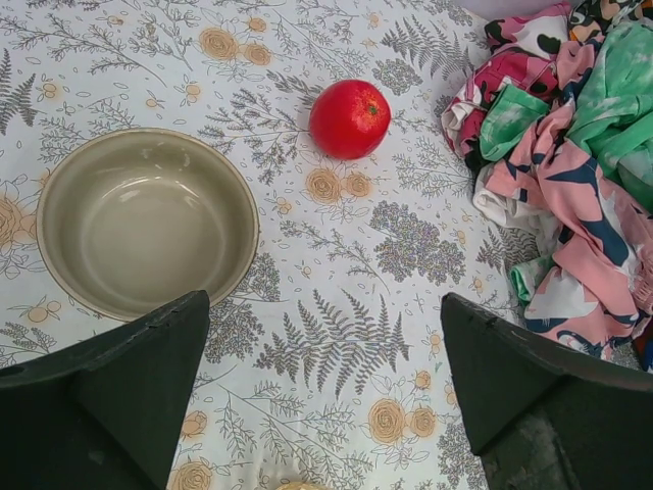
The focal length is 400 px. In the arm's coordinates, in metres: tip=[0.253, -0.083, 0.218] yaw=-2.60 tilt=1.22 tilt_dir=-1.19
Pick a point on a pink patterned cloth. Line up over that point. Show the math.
Pink patterned cloth: pixel (593, 303)
Where the gripper would land: (225, 342)
Offset right in the picture ≈ 0.352 m
Offset up in the picture ≈ 0.048 m
Picture right, in the arm's axes = (cos(yaw), sin(yaw)) = (cos(-2.60), sin(-2.60)) = (-0.857, -0.516)
Picture up, in the arm's axes = (-sin(yaw), cos(yaw)) = (0.516, -0.857)
Move = offset right * picture right + offset up * picture up = 0.352 * (-0.857, -0.516) + 0.048 * (0.516, -0.857) = (-0.277, -0.223) m
New position = tip + move = (0.253, -0.083) + (-0.277, -0.223) = (-0.024, -0.306) m
Length of the move = sqrt((-0.277)^2 + (-0.223)^2) = 0.356 m
Lined up before the move (within 0.02 m)? 0.356 >= 0.02, so no
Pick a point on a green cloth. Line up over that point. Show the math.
Green cloth: pixel (515, 109)
Where the gripper would land: (225, 342)
Offset right in the picture ≈ 0.312 m
Offset up in the picture ≈ 0.287 m
Picture right, in the arm's axes = (cos(yaw), sin(yaw)) = (cos(-2.60), sin(-2.60)) = (-0.857, -0.516)
Picture up, in the arm's axes = (-sin(yaw), cos(yaw)) = (0.516, -0.857)
Move = offset right * picture right + offset up * picture up = 0.312 * (-0.857, -0.516) + 0.287 * (0.516, -0.857) = (-0.119, -0.407) m
New position = tip + move = (0.253, -0.083) + (-0.119, -0.407) = (0.134, -0.490) m
Length of the move = sqrt((-0.119)^2 + (-0.407)^2) = 0.424 m
Lined up before the move (within 0.02 m)? 0.424 >= 0.02, so no
